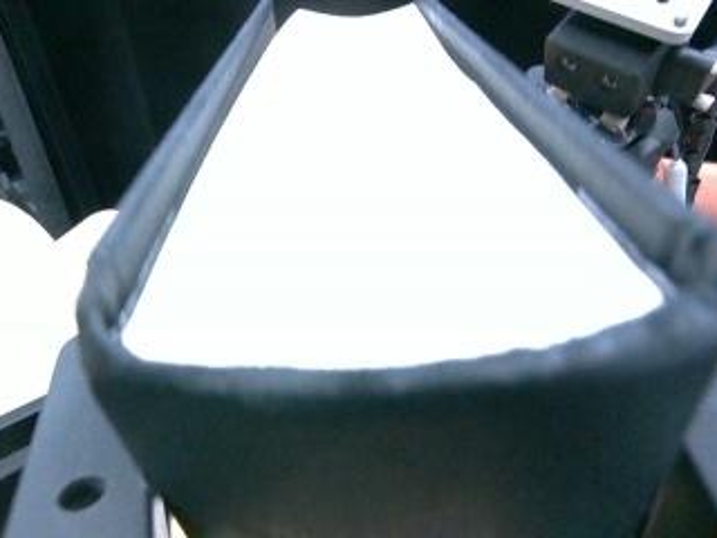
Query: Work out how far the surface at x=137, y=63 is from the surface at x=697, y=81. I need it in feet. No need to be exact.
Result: 4 ft
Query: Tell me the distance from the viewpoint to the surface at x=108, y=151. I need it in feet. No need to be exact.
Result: 4 ft
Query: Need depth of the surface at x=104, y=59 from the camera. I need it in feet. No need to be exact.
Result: 4 ft
